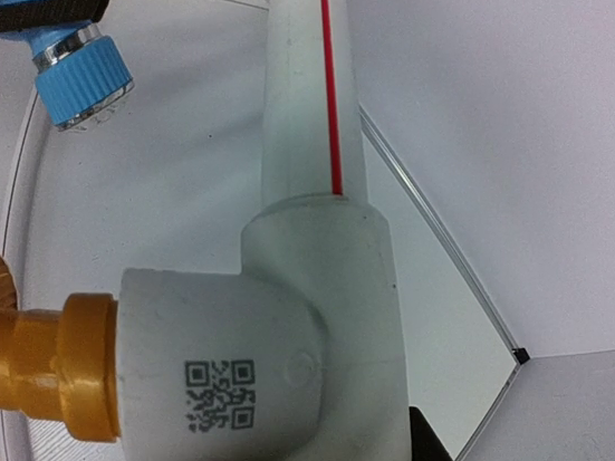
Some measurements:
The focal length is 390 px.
Query: Turn this picture through a half turn: is the yellow faucet at (x=51, y=374) then on the right or left of it?
Result: Right
Query: Calling sorted(objects, key=lambda o: o.y) on pixel coordinates with y pointing down, which is last, the blue knob at (x=83, y=67) or the yellow faucet at (x=51, y=374)?
Result: The yellow faucet
Query: Suppose someone insists the yellow faucet at (x=51, y=374) is not closer to the camera than the blue knob at (x=83, y=67). Are they right or wrong?
Result: Wrong
Query: If this photo were rotated 90 degrees counterclockwise, would the yellow faucet at (x=51, y=374) end up nearer the top or bottom?
Result: Bottom
